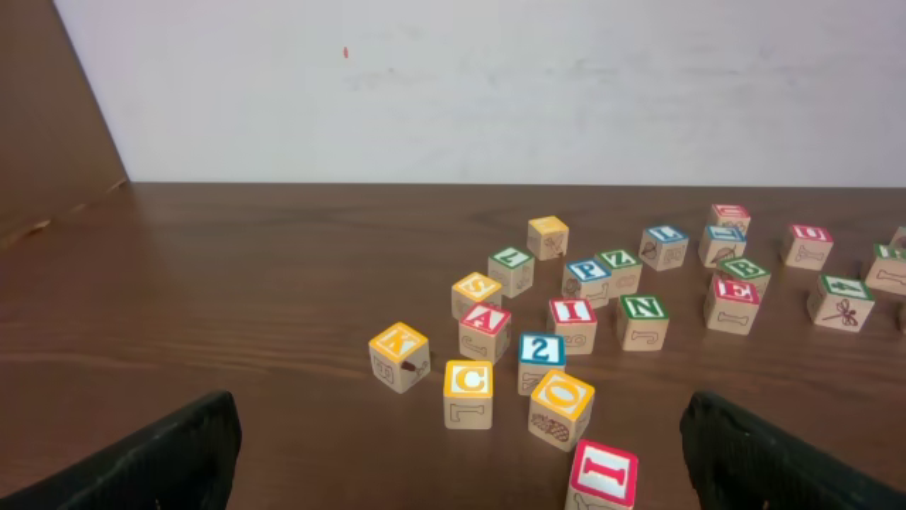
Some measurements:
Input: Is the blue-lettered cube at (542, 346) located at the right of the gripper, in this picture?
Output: Yes
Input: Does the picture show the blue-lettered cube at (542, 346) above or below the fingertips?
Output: The blue-lettered cube at (542, 346) appears above the fingertips in the picture.
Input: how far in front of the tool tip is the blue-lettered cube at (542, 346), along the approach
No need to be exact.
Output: The approach depth from the fingertips to the blue-lettered cube at (542, 346) is about 18cm.
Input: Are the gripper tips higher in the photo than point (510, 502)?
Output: Yes.
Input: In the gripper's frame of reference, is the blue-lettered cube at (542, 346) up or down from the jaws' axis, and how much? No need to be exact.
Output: For the arm to point straight at the blue-lettered cube at (542, 346), its up/down shift in gripper coordinates is 11cm down.
